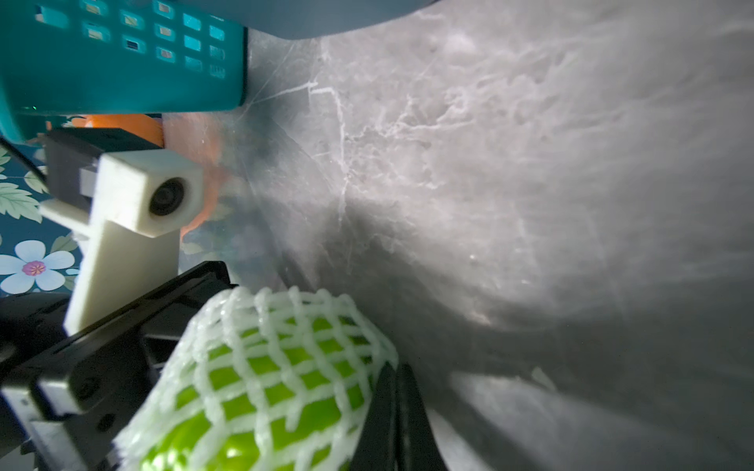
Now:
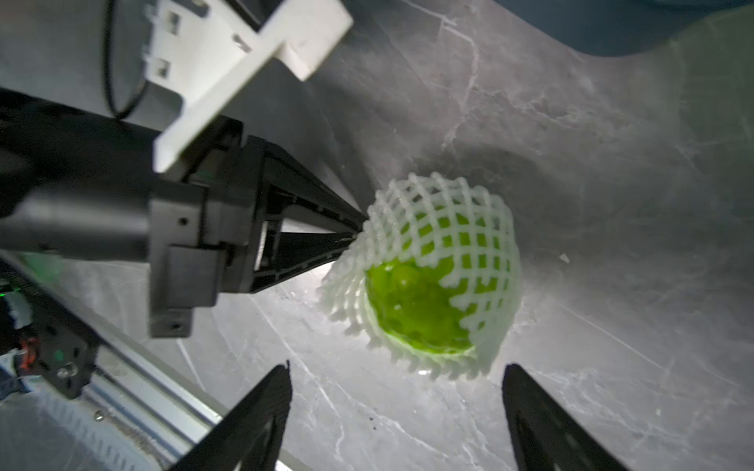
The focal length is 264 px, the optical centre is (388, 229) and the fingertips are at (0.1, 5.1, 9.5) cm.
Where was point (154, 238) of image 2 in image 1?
[19, 416]
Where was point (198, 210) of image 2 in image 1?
[28, 392]
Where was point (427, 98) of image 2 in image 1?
[317, 172]
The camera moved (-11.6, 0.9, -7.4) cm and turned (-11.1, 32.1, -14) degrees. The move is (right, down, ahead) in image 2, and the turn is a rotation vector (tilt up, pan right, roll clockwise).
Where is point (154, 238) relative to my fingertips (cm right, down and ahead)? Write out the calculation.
In image 1: (19, 416)
Lens distortion: small
Without the rotation = (19, 416) rotated by (11.1, -32.1, 14) degrees = (-2881, 553)
Parallax in x = -2881 − 154 = -3035 px
Pixels from centre = -2881 − 388 = -3269 px
Depth = (focal length × move right − pixels from centre × move ahead) ÷ parallax = (264 × (-11.6) − (-3269) × (-7.4)) ÷ (-3035) = (-3062.4 − 24190.6) ÷ (-3035) = -27253 ÷ (-3035) = 9.0 cm
Right of the camera = (x − centre x) × depth ÷ focal length = (154 − 388) × 9.0 ÷ 264 = -8.0 cm
Down from the camera = (y − centre y) × depth ÷ focal length = (238 − 229) × 9.0 ÷ 264 = 0.3 cm
From the fingertips = (right, down, depth) − fingertips = (-8.0, 0.3, 9.0) − (0.1, 5.1, 9.5) = (-8.1, -4.8, -0.5) cm
Between the fingers? no
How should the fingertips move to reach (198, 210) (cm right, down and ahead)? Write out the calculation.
In image 1: (28, 392)
Lens distortion: small
Without the rotation = (28, 392) rotated by (11.1, -32.1, 14) degrees = (-2621, 401)
Parallax in x = -2621 − 198 = -2819 px
Pixels from centre = -2621 − 388 = -3009 px
Depth = (focal length × move right − pixels from centre × move ahead) ÷ parallax = (264 × (-11.6) − (-3009) × (-7.4)) ÷ (-2819) = (-3062.4 − 22266.6) ÷ (-2819) = -25329 ÷ (-2819) = 9.0 cm
Right of the camera = (x − centre x) × depth ÷ focal length = (198 − 388) × 9.0 ÷ 264 = -6.5 cm
Down from the camera = (y − centre y) × depth ÷ focal length = (210 − 229) × 9.0 ÷ 264 = -0.6 cm
From the fingertips = (right, down, depth) − fingertips = (-6.5, -0.6, 9.0) − (0.1, 5.1, 9.5) = (-6.6, -5.7, -0.5) cm
Between the fingers? no
